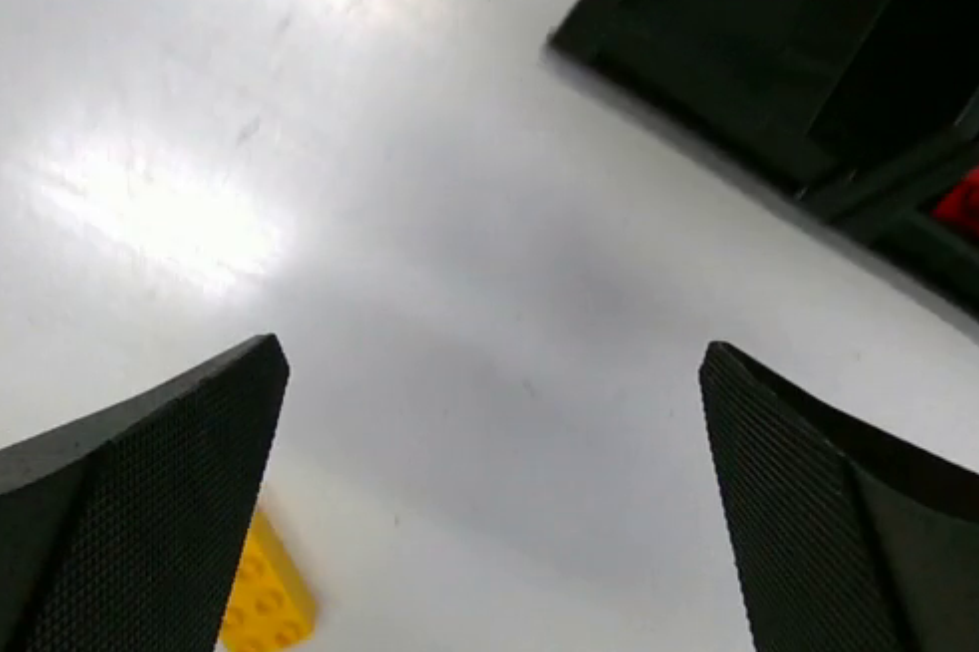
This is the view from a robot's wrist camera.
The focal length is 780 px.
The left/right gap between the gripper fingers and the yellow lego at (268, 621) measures 91 mm left.
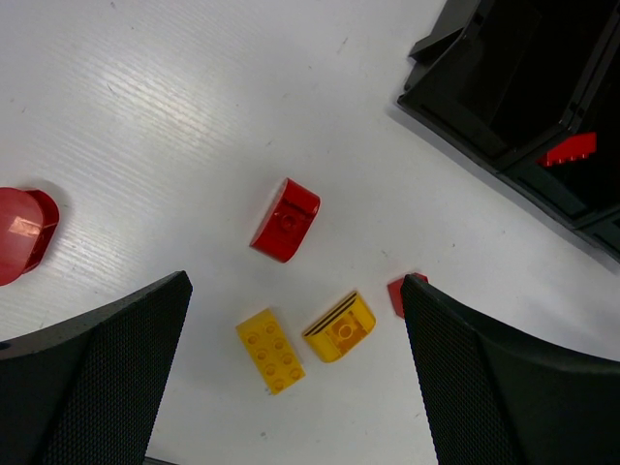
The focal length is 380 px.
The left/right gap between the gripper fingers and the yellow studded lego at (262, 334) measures 32 mm left.
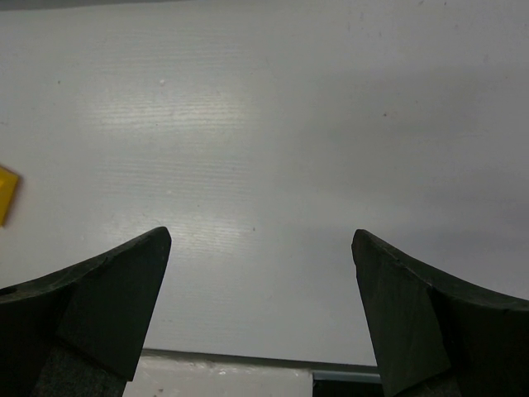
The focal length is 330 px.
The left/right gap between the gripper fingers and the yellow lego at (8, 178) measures 268 mm left.
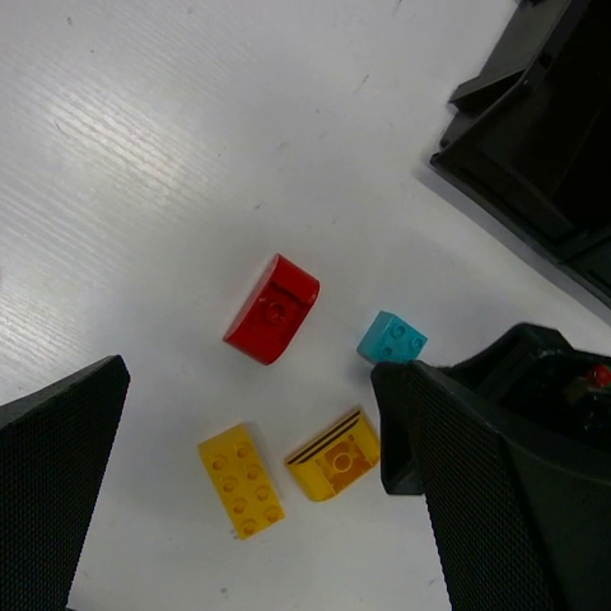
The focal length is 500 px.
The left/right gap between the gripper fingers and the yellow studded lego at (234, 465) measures 23 mm left.
